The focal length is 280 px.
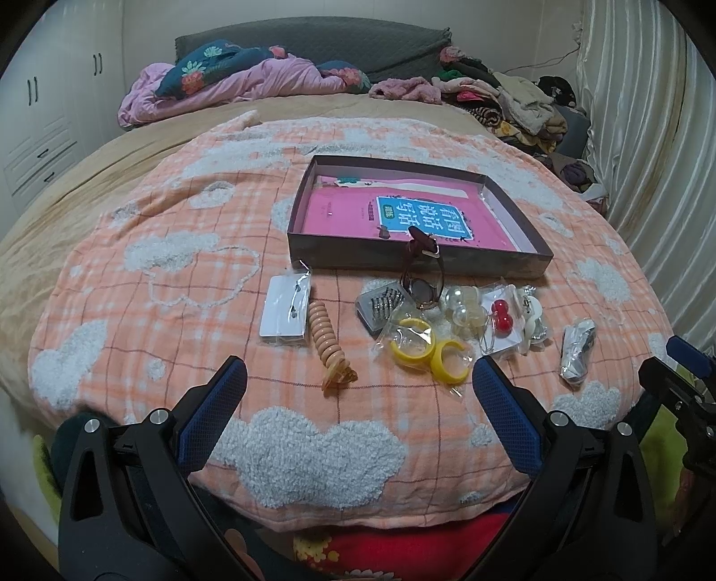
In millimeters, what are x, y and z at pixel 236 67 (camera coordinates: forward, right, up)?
(1038, -659, 1182)

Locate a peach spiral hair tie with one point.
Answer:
[329,342]

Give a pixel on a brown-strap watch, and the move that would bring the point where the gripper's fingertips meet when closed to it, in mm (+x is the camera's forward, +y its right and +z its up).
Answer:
[421, 277], offset (154, 67, 43)

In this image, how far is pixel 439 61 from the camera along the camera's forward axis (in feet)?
4.994

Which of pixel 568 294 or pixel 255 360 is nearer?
pixel 255 360

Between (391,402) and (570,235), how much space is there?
451 mm

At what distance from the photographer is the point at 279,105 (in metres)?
1.000

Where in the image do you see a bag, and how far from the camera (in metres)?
(425, 349), 0.209 metres

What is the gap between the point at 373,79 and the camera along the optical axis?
63.51 inches

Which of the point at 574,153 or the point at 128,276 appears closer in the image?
the point at 128,276

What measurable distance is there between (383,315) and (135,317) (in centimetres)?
24.6

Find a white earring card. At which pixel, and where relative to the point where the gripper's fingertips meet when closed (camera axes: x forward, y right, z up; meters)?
[287,311], offset (0.097, -0.060, 0.013)

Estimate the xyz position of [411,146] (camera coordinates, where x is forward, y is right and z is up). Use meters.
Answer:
(0.613, 0.131, 0.342)

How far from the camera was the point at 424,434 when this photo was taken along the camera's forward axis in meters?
0.183

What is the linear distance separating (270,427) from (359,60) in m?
2.193

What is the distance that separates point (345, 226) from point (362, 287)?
3.77 inches

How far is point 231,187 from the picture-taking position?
1.259 feet

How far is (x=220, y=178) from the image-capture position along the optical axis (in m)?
0.381

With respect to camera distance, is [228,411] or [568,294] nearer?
[228,411]

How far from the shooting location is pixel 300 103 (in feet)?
3.348

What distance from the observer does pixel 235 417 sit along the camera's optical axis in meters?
0.177

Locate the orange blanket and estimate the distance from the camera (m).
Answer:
(179, 268), 0.254 m
